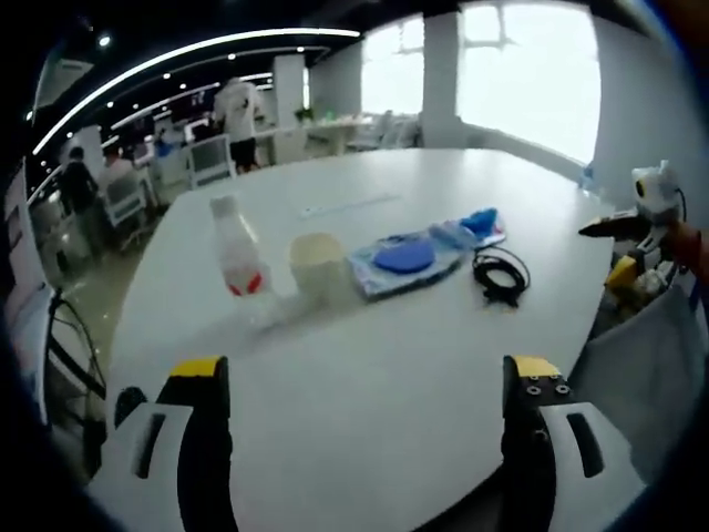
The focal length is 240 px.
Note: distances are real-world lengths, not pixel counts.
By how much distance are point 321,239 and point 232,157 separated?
2520mm

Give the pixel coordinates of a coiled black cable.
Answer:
(501, 274)

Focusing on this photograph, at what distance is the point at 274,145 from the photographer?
267.3 centimetres

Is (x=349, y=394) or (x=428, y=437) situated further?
(x=349, y=394)

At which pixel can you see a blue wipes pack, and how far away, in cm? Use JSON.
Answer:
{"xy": [476, 225], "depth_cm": 45.0}

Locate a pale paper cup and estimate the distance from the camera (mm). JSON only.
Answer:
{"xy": [321, 266], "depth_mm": 272}

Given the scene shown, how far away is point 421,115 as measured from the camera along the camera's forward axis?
52.04 inches

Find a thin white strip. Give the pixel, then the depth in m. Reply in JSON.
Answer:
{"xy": [343, 205], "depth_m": 0.586}

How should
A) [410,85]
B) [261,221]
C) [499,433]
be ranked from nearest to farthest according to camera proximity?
1. [499,433]
2. [261,221]
3. [410,85]

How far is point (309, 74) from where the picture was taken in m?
4.954

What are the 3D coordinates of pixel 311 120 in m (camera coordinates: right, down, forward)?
(-0.805, -2.172, 3.145)

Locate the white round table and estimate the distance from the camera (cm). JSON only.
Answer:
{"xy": [366, 333], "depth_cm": 28.0}

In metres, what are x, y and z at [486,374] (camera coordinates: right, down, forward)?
(0.143, 0.132, 0.222)

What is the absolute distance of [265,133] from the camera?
8.239 ft

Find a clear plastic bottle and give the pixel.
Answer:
(238,261)

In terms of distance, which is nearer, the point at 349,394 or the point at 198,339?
the point at 349,394

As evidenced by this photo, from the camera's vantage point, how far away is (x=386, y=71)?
3.093 meters

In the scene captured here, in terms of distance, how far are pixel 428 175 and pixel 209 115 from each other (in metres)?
2.635

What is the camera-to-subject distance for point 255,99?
199.0 centimetres

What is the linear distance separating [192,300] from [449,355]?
1.286ft

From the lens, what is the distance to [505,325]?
0.277m

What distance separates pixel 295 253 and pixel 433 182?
619mm

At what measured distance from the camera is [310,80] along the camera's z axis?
507.3 centimetres
